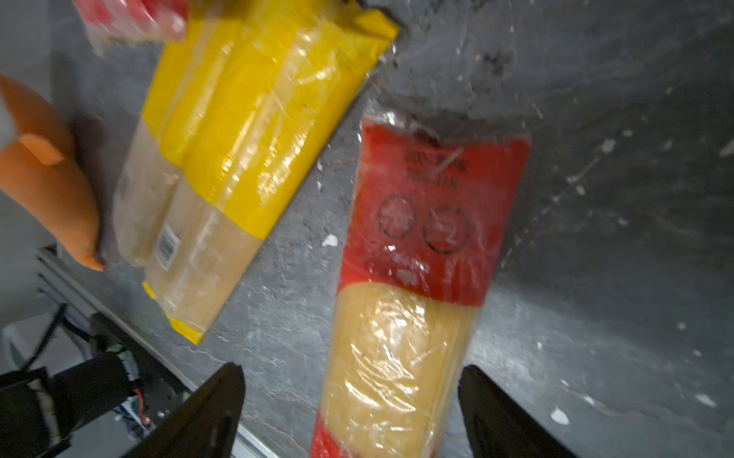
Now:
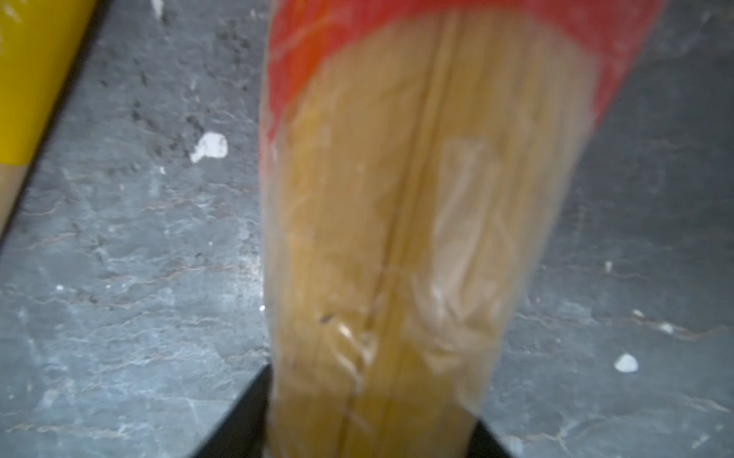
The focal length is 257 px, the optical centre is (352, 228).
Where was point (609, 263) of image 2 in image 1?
[539, 344]
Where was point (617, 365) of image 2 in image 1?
[552, 416]
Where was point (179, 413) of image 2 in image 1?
[299, 361]
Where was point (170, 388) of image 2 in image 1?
[297, 346]
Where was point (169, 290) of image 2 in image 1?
[304, 299]
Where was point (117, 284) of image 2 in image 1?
[285, 291]
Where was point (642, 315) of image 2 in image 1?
[568, 385]
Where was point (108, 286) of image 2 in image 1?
[282, 291]
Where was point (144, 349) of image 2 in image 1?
[290, 324]
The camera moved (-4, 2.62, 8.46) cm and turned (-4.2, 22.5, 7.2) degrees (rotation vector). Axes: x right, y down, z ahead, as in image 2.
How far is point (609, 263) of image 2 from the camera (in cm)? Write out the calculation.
Same point in image 1: (539, 344)
Lens distortion: small
With the camera's turn undone = (539, 344) rotated by (4.2, -22.5, -7.2) degrees = (420, 290)
Shift in x = 420 − 609 = -189 px
Pixels from centre = 420 − 352 = 68 px
Depth = (focal length × move right − pixels from centre × move ahead) / shift = (257 × (-4) − 68 × 8.46) / (-189) = (-1028 − 575.28) / (-189) = -1603.28 / (-189) = 8.5 cm
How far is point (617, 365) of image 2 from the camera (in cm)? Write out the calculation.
Same point in image 1: (552, 416)
Lens distortion: small, but non-square pixels can throw off triangulation
Depth by eye ≈ 9.3 cm
